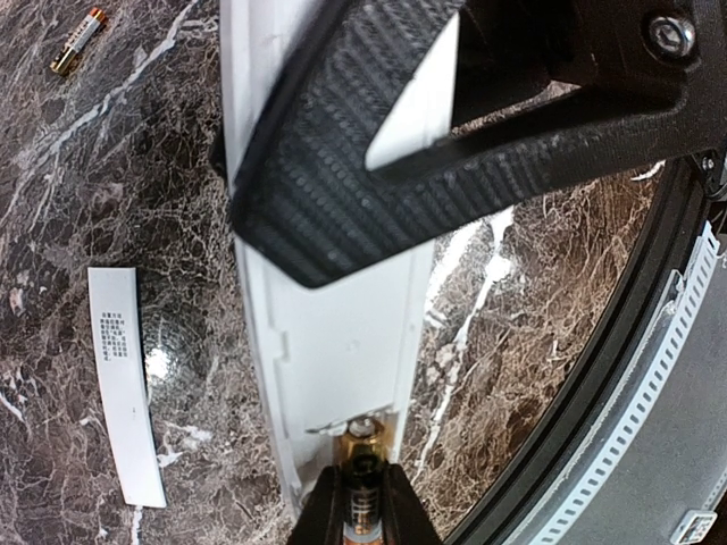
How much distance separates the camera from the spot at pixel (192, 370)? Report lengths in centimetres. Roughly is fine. 19 cm
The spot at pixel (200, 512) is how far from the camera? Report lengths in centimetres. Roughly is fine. 20 cm
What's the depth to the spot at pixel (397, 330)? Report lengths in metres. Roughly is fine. 0.06 m
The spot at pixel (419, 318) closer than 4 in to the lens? Yes
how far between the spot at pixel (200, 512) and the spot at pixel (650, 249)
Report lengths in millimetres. 376 mm
